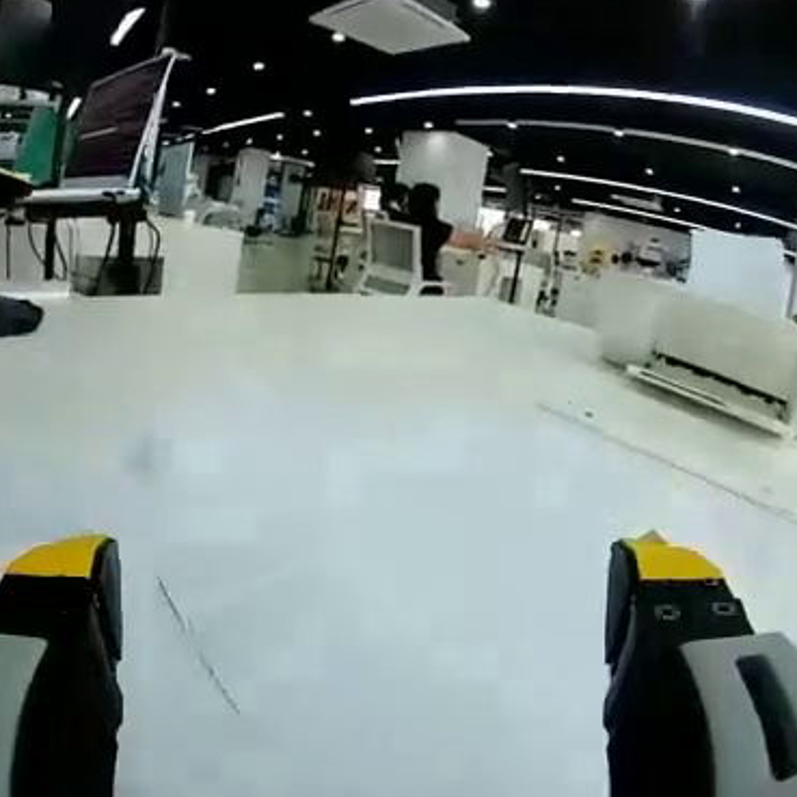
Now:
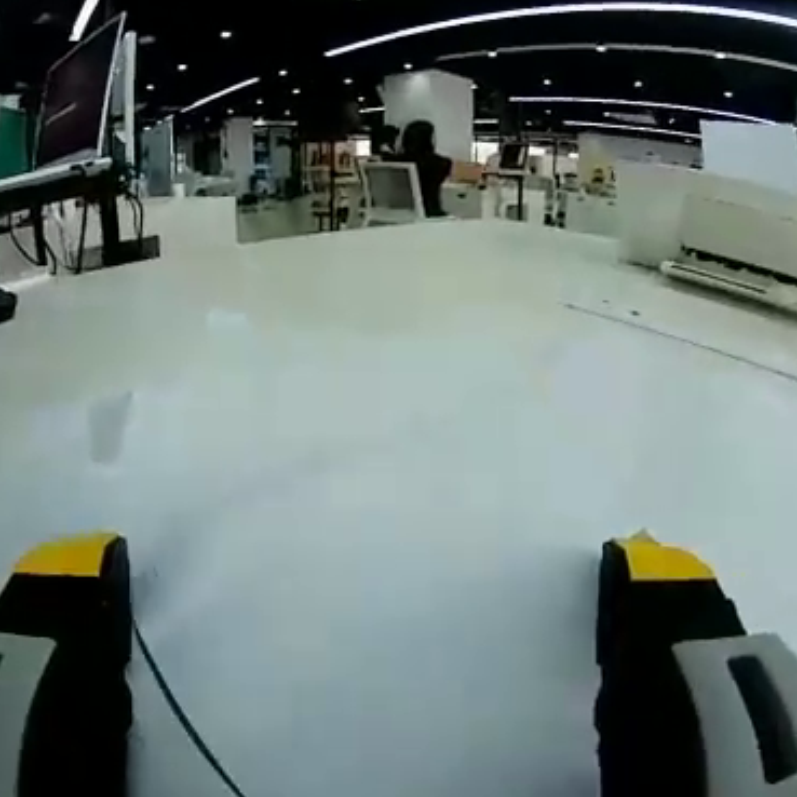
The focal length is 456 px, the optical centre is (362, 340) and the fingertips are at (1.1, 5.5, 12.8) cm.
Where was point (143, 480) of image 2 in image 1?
[144, 512]
